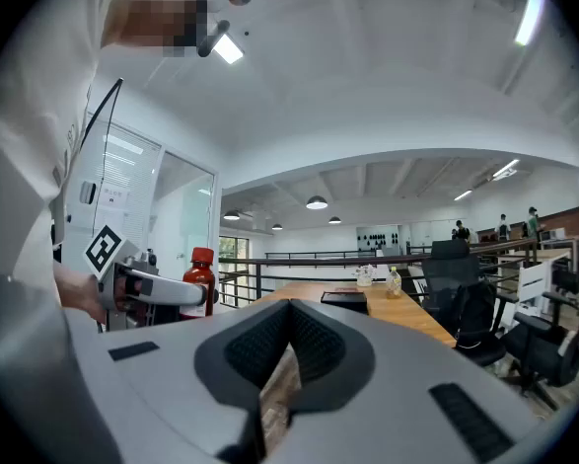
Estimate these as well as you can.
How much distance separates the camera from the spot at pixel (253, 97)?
1960 millimetres from the camera.
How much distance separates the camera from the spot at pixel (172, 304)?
131 millimetres from the camera.
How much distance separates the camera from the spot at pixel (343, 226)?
6887 millimetres from the camera.
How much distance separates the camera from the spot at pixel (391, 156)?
1428 millimetres from the camera.
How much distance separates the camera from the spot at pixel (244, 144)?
2388 millimetres from the camera.
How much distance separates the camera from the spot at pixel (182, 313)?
154 millimetres from the camera.
